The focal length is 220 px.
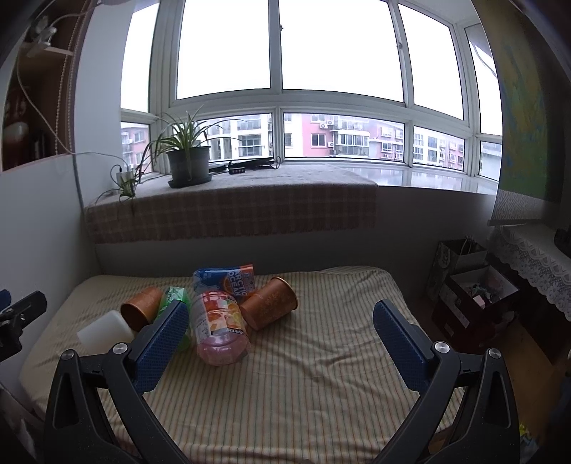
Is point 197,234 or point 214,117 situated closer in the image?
point 197,234

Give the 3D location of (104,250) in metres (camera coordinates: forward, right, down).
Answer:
(0.570, -0.603, 0.042)

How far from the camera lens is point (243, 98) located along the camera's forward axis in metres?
1.06

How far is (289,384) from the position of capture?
0.831 ft

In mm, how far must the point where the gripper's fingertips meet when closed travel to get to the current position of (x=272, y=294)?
234

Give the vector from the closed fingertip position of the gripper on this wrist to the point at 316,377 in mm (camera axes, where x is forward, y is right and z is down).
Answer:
(131, 47, 159)

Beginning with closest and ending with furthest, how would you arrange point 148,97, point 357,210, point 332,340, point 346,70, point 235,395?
1. point 235,395
2. point 332,340
3. point 357,210
4. point 148,97
5. point 346,70

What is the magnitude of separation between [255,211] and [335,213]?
0.21 meters

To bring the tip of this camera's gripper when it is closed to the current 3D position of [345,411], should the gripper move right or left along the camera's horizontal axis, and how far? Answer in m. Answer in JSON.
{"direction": "right", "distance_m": 0.080}

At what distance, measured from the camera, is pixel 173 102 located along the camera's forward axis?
101.6 cm

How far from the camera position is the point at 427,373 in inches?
2.16

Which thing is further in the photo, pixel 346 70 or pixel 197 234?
pixel 346 70

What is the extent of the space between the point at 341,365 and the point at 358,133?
131.9 centimetres

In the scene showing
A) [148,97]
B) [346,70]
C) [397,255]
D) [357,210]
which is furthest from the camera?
[346,70]

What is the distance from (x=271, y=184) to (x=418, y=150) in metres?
1.29

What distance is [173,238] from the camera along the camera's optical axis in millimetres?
572

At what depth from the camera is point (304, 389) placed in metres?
0.24

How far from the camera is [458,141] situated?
1.20m

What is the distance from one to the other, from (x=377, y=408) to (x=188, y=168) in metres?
0.71

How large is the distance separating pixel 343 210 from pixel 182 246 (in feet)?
1.50

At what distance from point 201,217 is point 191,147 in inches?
8.63

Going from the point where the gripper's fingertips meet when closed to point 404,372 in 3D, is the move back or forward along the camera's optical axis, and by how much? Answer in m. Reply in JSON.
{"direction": "back", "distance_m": 0.062}

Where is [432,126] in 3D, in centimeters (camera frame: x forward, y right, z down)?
(114.0, 107.5, -79.2)

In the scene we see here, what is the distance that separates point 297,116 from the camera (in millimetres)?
1158

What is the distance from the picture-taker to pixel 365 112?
3.690ft

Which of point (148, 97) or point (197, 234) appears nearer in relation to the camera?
point (197, 234)

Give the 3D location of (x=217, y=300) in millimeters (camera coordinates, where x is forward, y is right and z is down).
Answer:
(310, -96, 93)
